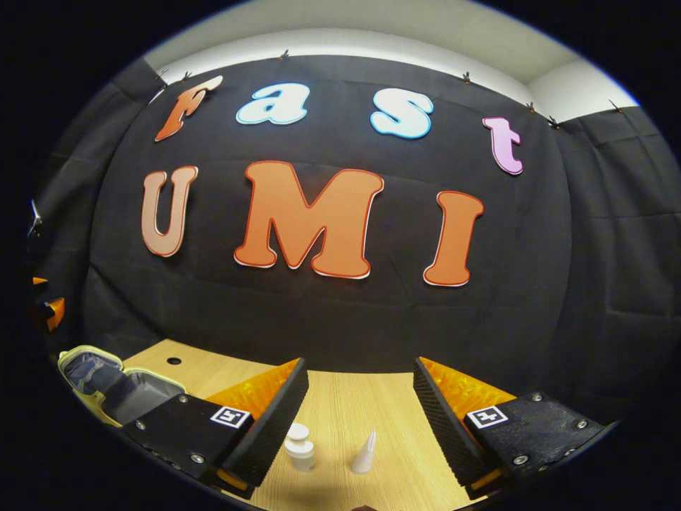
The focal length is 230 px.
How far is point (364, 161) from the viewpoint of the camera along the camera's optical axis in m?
0.564

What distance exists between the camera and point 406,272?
0.598m

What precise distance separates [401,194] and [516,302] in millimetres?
597

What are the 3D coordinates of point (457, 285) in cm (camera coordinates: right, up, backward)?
(34.6, -10.1, -61.0)

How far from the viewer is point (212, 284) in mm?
592

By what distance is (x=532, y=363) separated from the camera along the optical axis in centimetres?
63.7

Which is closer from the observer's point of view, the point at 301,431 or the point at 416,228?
the point at 301,431

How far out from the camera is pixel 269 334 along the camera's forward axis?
2.046 feet

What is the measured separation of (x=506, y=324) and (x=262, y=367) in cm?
86.4

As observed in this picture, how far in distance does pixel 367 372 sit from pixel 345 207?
0.586 m

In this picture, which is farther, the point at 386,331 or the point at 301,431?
the point at 386,331

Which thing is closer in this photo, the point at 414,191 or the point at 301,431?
the point at 301,431

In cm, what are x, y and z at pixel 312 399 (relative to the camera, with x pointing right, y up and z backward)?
(-8.6, -44.1, -50.3)

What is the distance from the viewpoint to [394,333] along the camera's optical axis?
63.0 centimetres

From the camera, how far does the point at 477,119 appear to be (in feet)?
1.825

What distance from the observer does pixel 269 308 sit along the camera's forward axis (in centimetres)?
60.7

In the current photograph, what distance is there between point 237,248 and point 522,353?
1.139m
